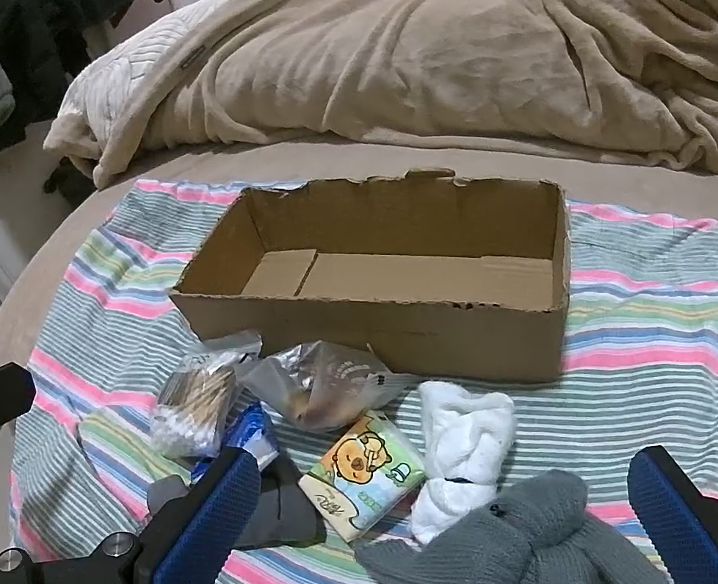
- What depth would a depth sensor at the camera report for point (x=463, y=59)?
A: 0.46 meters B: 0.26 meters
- A
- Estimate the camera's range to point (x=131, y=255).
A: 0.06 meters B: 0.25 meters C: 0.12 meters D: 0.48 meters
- D
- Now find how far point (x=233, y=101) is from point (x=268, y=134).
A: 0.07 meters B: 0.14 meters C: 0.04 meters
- A
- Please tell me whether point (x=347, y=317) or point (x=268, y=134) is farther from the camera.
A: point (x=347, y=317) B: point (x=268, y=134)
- B
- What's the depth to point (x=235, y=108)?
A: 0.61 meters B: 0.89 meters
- A
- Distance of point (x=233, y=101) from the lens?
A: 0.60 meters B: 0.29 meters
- A
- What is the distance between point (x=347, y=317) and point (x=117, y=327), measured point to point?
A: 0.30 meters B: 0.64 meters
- A
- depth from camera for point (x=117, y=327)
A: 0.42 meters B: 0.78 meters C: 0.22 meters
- A
